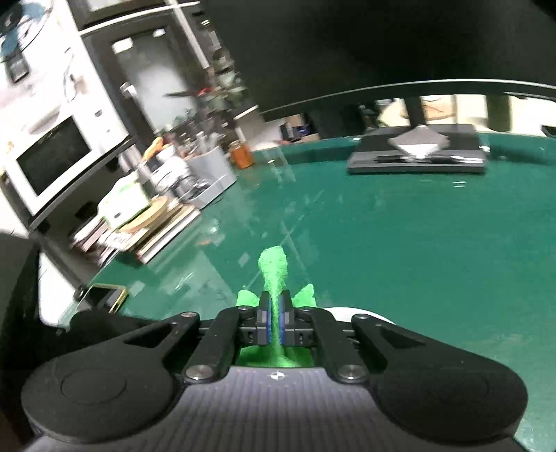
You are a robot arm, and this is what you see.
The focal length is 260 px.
The point at [423, 61] has a depth from the camera of 23 centimeters.
The depth of the point at [295, 189] is 42 centimeters.
Of the point at [111, 166] and the point at [344, 378], the one in front from the camera's view is the point at [344, 378].
